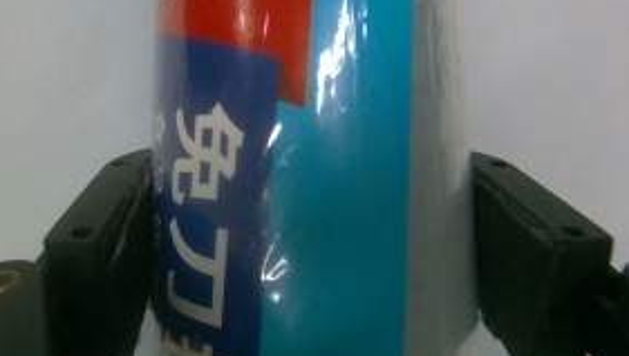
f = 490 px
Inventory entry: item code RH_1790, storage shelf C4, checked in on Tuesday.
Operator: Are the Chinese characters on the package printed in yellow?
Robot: No, they're white.
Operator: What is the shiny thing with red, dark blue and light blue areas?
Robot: It is a packaged item in a glossy wrapper, possibly a roll, with Chinese writing on it.
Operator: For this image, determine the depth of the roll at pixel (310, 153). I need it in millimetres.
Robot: approx. 68 millimeters
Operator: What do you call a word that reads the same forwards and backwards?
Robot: A word that reads the same in both directions is called a palindrome.
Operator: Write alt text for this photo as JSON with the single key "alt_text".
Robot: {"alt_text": "A glossy, colorful package with Chinese lettering between two black gripper fingers, against a pale background"}
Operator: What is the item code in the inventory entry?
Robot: The item code in the entry is RH_1790.
